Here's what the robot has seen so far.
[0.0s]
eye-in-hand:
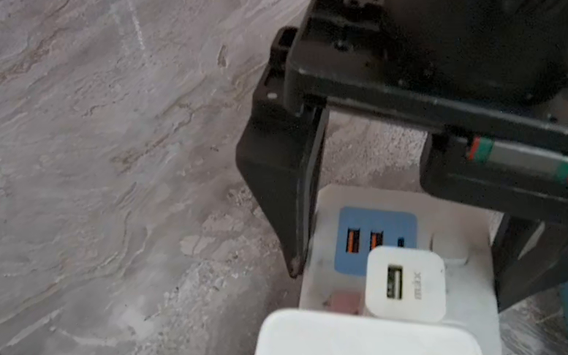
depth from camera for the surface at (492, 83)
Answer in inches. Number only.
5.1
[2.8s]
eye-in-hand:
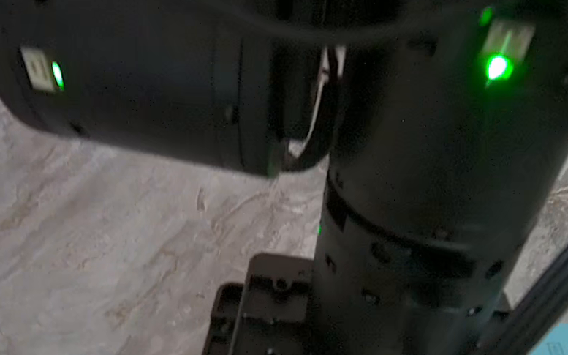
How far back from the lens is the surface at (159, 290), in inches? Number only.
12.3
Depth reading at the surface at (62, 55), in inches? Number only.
4.1
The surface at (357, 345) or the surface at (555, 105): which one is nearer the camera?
surface at (555, 105)
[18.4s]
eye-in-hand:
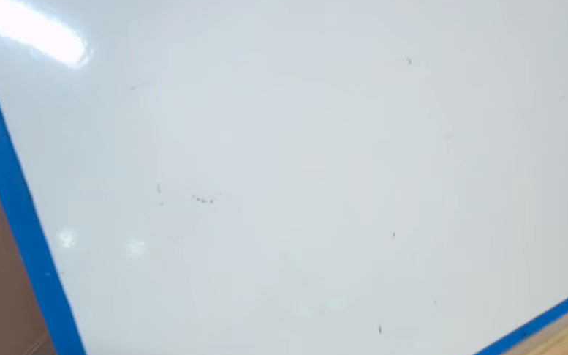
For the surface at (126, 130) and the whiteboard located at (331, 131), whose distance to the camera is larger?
whiteboard located at (331, 131)
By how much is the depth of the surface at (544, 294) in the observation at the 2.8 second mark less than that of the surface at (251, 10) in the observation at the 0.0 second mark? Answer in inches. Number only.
11.9
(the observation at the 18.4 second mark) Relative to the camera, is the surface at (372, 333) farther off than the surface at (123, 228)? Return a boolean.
True
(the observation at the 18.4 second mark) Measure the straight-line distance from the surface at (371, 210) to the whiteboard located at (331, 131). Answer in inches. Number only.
1.1
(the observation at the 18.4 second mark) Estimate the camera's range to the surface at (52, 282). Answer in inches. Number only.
4.7
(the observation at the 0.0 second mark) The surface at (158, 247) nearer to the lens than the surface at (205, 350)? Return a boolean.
False
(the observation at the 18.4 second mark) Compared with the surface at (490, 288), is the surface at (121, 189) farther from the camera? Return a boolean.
False
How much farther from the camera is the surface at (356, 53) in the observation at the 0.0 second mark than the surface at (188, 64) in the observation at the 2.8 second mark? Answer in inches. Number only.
1.8
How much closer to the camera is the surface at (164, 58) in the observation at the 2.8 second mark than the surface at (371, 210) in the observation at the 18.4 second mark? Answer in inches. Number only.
2.3
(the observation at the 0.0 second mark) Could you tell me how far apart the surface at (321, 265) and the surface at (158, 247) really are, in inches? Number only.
3.6
